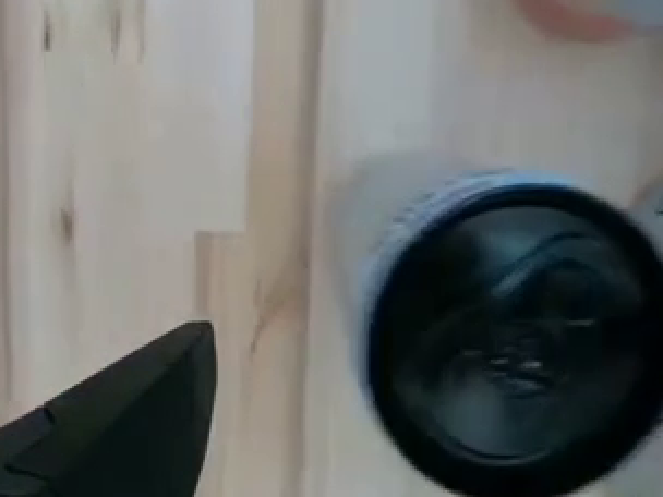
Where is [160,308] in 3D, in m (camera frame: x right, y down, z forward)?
(-0.072, 0.026, 0.310)

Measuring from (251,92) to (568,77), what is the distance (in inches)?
5.09

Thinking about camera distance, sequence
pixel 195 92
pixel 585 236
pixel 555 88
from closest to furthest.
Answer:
pixel 585 236 → pixel 555 88 → pixel 195 92

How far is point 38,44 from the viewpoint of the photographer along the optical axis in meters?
0.294

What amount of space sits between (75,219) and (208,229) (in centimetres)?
5.4

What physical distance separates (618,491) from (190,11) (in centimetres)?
26.5

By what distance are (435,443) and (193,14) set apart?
23.1 cm

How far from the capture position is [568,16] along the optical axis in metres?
0.229

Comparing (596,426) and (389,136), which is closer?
(596,426)

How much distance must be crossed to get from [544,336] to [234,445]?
22.8cm

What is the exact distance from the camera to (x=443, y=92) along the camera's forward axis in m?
0.258

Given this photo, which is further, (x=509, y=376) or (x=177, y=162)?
(x=177, y=162)

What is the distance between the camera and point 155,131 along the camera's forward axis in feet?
0.987

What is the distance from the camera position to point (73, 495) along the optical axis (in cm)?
6.8

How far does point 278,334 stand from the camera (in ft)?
1.029

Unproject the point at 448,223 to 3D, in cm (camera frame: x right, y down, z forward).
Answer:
(2.0, -0.4, 11.7)

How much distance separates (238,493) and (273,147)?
0.509ft

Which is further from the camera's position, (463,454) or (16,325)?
(16,325)

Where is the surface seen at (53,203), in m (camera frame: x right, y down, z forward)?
(-0.113, -0.018, 0.303)

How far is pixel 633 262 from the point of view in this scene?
11.6 centimetres

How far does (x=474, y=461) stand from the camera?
0.391ft

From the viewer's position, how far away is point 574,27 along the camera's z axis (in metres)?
0.235

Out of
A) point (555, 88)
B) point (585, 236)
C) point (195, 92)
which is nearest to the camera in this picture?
point (585, 236)
